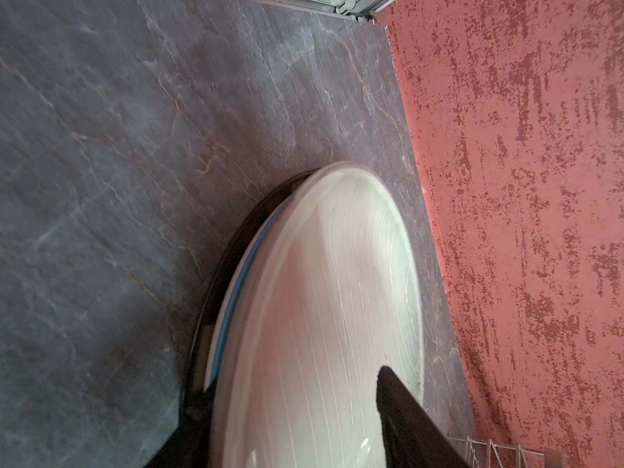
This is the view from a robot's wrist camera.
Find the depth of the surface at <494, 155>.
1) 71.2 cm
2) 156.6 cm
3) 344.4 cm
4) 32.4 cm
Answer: 4) 32.4 cm
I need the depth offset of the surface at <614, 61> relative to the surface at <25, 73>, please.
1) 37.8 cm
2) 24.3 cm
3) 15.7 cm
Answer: 3) 15.7 cm
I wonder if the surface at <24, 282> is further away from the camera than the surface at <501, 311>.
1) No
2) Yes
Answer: 1) No
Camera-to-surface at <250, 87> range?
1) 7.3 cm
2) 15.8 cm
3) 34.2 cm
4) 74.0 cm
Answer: 2) 15.8 cm
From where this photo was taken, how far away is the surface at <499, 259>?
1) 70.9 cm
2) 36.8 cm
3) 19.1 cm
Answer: 2) 36.8 cm
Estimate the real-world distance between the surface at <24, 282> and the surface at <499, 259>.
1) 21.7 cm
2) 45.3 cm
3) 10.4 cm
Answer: 2) 45.3 cm
